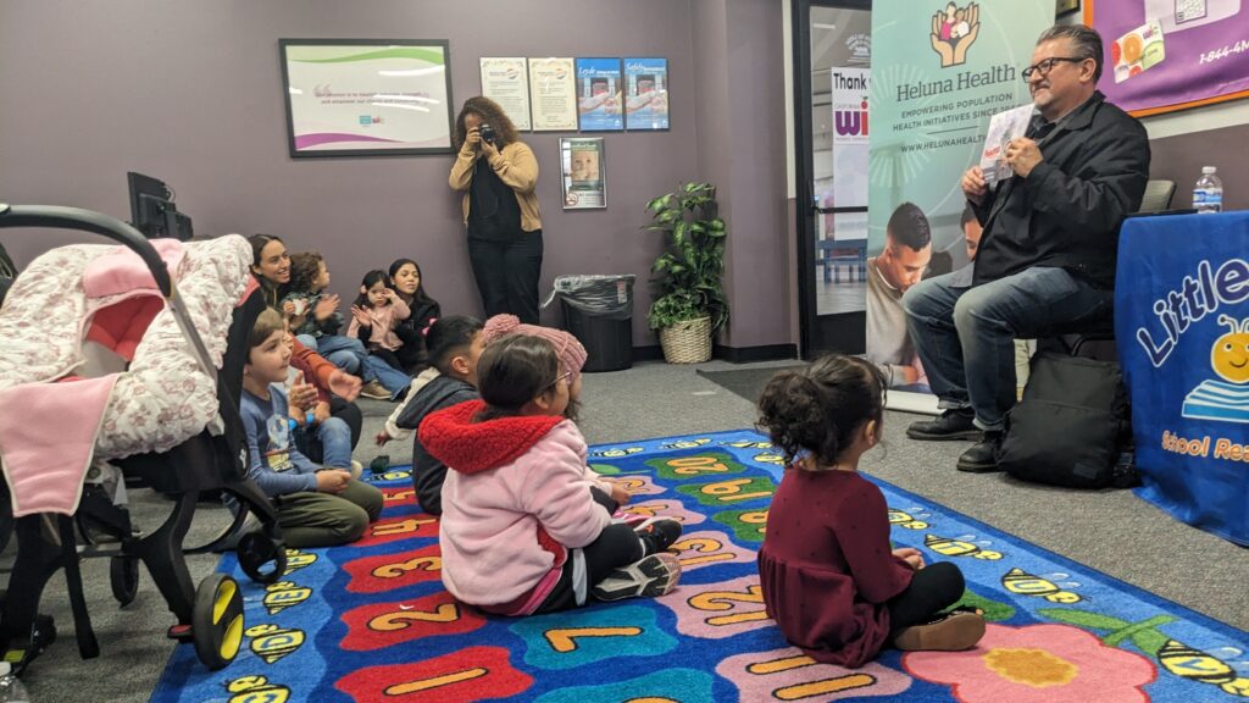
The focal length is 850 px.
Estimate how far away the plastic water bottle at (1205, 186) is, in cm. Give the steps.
Opposite edges: (1208, 165), (1207, 212)
Actual size: about 13.2 cm
Apparent size = sqrt((1208 - 1207)^2 + (212 - 165)^2) = 47 px
Depth = focal length * actual size / apparent size = 850 * 13.2 / 47 = 238.7 cm
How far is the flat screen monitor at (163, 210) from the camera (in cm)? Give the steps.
Opposite edges: (151, 176), (151, 238)
Actual size: about 21.7 cm
Apparent size = 238 - 176 = 62 px
Depth = focal length * actual size / apparent size = 850 * 21.7 / 62 = 297.5 cm
